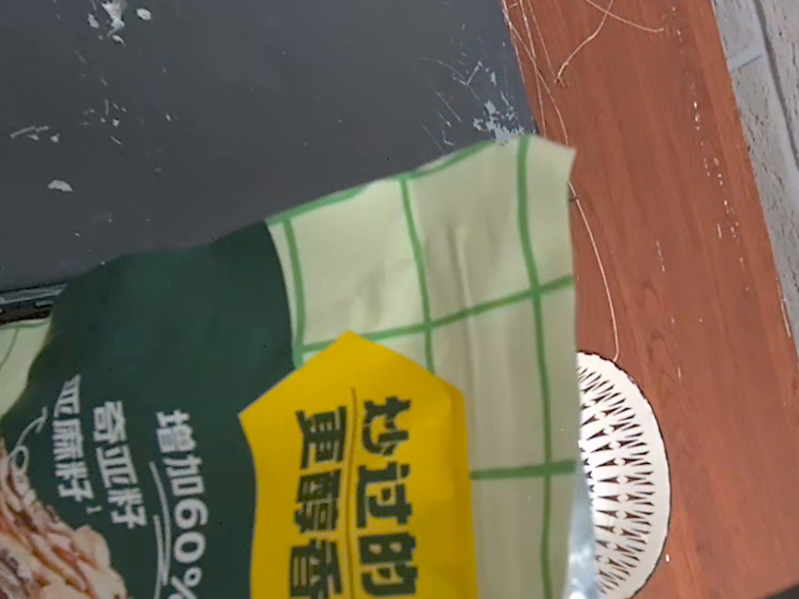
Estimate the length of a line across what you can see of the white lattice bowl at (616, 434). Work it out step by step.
Physical size: about 10.8 cm
Edge pixels: (609, 360), (642, 584)
Size in pixels = sqrt((642 - 609)^2 + (584 - 360)^2) = 226 px
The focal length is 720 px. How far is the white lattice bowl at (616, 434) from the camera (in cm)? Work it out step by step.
Depth = focal length * physical size / size in pixels = 720 * 10.8 / 226 = 34.4 cm
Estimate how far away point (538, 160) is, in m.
0.101
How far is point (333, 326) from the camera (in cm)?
12.0
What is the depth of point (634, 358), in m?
0.469
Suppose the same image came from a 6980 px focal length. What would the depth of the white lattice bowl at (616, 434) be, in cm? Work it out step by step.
Depth = focal length * physical size / size in pixels = 6980 * 10.8 / 226 = 333.6 cm
